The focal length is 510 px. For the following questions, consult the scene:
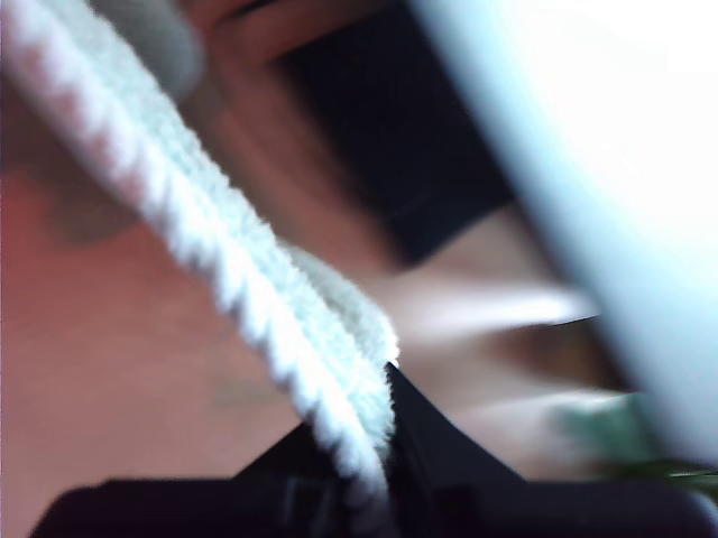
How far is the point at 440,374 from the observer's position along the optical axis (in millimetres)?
414

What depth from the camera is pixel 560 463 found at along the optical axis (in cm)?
46.6

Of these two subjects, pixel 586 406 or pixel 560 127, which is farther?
pixel 586 406

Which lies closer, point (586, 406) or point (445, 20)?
point (445, 20)

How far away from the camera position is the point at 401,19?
41.7 cm

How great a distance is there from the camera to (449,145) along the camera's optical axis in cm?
42.7

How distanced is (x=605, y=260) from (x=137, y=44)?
31.4 centimetres

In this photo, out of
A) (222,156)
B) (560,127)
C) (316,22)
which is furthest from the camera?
(316,22)

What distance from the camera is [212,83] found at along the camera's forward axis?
0.35 meters

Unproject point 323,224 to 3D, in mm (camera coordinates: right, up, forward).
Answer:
(-32, 35, 376)

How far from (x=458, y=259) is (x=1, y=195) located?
321 millimetres

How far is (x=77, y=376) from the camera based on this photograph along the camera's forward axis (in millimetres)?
295

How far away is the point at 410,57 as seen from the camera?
41.7 cm

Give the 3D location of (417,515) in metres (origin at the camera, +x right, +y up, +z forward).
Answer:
(0.008, -0.040, 0.083)

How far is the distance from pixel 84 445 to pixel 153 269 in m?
0.11

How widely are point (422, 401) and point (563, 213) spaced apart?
0.22 m

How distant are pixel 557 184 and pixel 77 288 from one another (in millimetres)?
281

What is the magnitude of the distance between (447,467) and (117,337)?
27.7 cm

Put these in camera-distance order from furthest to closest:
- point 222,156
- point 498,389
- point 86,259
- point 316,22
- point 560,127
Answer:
point 498,389, point 316,22, point 222,156, point 86,259, point 560,127

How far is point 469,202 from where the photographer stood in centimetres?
43.1

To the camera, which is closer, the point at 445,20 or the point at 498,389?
the point at 445,20

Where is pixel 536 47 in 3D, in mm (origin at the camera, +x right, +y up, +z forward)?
(81, 107, 242)

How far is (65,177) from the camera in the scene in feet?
0.98
